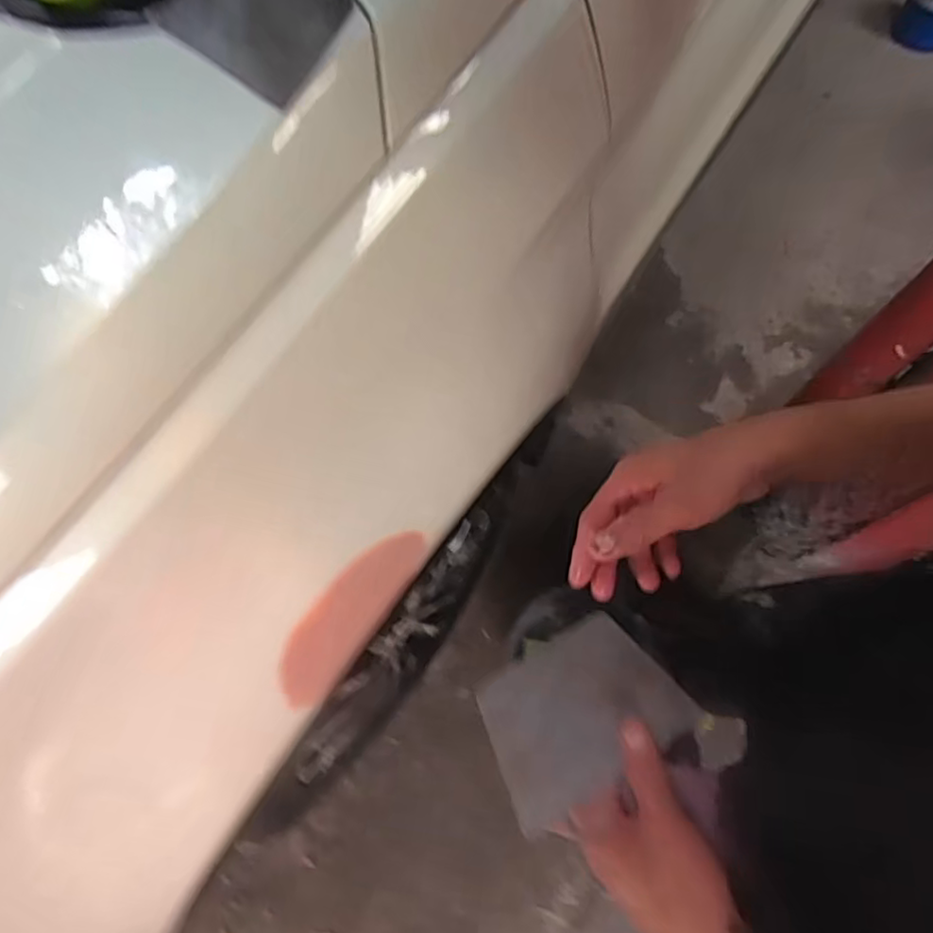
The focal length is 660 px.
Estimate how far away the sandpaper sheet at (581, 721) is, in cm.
45.7
